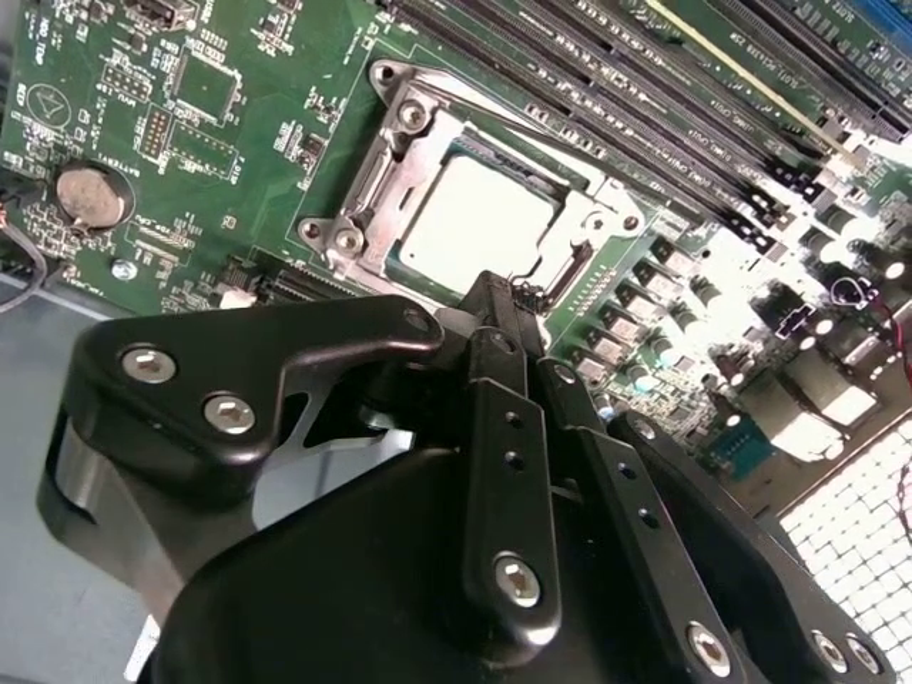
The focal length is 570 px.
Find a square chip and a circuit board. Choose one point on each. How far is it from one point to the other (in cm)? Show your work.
Square chip: at (204, 86), depth ≈ 16.8 cm
Circuit board: at (235, 113), depth ≈ 17.2 cm
Gap across the image ≈ 1.0 cm
Depth gap = 17.2 - 16.8 = 0.4 cm
Distance = √(gap across the image² + depth gap²) = √(1.0² + 0.4²) = 1.1 cm
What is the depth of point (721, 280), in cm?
20.8
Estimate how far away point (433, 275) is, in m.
0.195
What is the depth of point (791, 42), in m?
0.160
